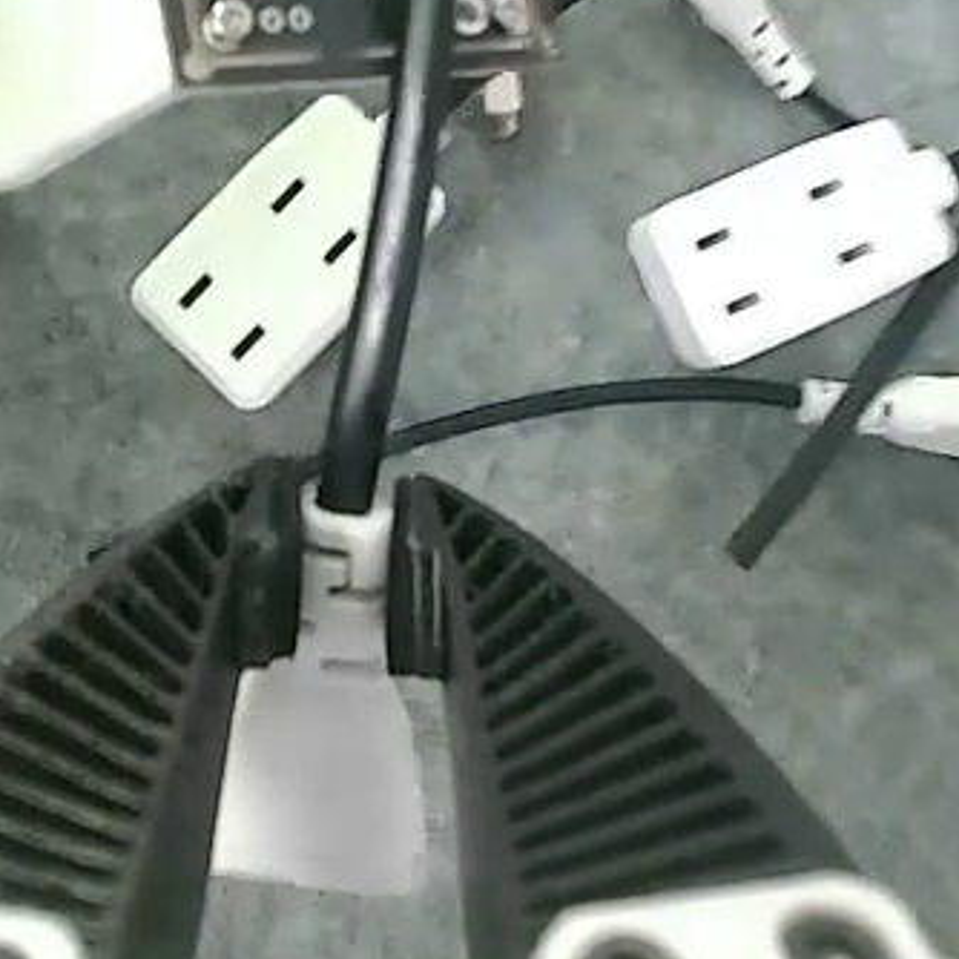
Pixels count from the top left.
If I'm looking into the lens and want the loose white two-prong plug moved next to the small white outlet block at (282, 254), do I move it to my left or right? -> Right
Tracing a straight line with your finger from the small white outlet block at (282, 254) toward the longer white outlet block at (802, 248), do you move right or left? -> Right
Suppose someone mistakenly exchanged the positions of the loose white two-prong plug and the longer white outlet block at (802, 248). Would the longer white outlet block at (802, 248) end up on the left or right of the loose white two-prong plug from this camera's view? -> Right
